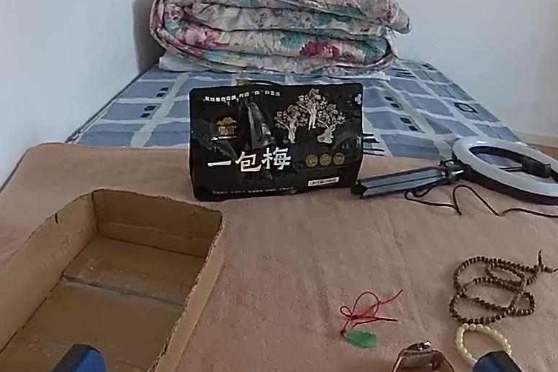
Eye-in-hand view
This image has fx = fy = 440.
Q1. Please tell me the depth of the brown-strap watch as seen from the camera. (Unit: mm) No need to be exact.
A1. 355

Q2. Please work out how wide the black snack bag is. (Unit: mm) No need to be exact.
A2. 147

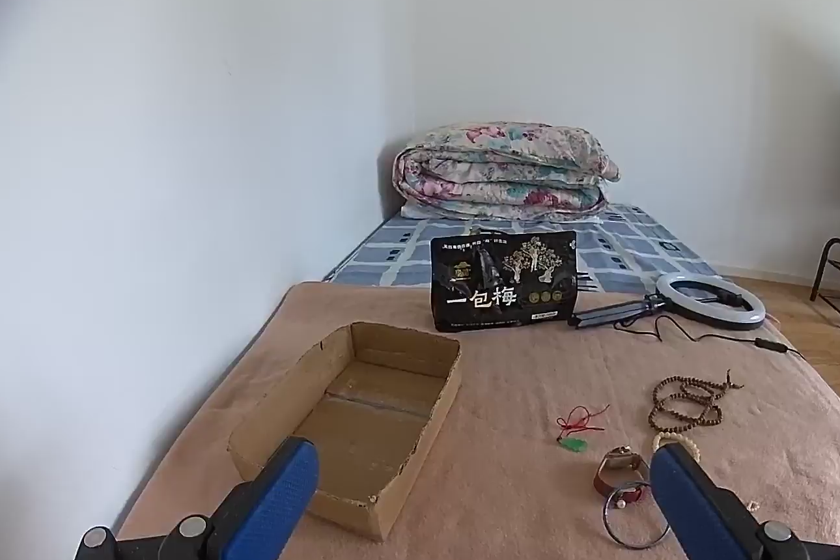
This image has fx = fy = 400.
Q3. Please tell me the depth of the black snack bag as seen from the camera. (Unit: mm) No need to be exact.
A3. 617

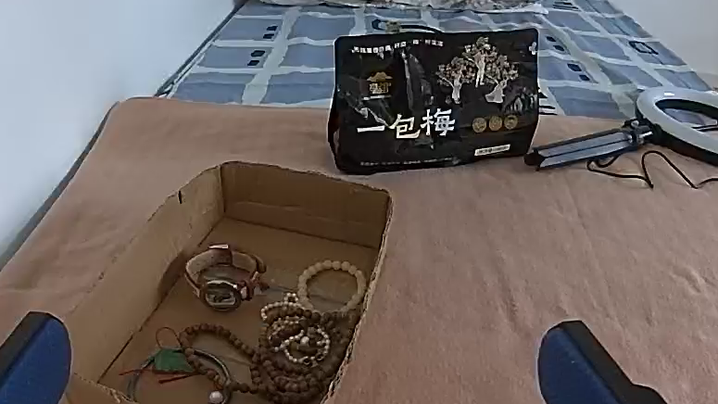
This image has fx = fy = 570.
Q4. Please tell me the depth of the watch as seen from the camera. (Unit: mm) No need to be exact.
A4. 421

